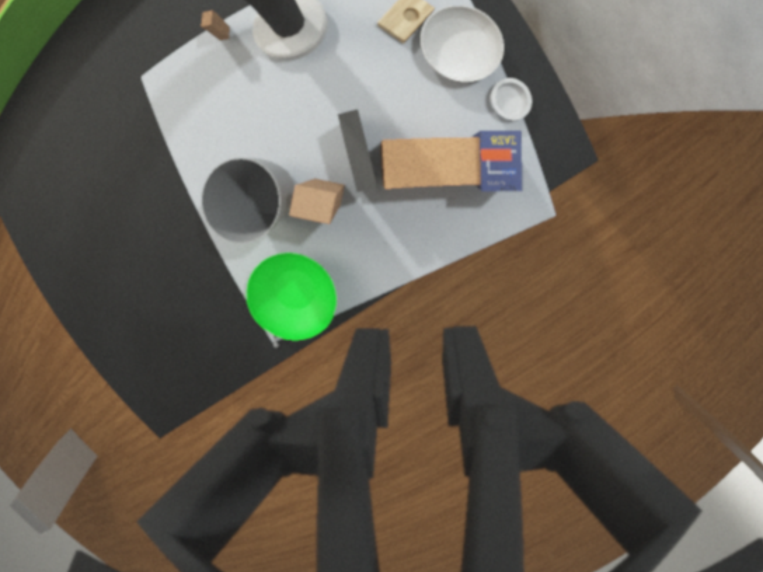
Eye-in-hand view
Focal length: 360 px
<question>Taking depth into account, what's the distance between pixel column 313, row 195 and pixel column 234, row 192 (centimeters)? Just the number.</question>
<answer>13.9</answer>
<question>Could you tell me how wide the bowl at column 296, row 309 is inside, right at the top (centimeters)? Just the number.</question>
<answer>11.4</answer>
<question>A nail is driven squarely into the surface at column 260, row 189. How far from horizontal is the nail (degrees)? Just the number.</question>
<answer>90</answer>
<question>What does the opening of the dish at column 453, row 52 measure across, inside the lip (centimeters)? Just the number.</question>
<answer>9.7</answer>
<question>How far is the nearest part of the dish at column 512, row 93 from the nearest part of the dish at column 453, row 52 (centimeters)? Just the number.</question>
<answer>1.6</answer>
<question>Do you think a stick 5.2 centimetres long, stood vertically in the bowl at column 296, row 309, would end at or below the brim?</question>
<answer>No.</answer>
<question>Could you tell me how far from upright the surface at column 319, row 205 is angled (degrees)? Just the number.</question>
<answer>90</answer>
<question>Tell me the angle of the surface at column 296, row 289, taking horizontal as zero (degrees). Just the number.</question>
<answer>0</answer>
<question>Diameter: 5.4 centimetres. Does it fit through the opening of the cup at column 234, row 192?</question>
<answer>Yes.</answer>
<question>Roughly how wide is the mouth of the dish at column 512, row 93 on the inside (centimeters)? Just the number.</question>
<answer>4.4</answer>
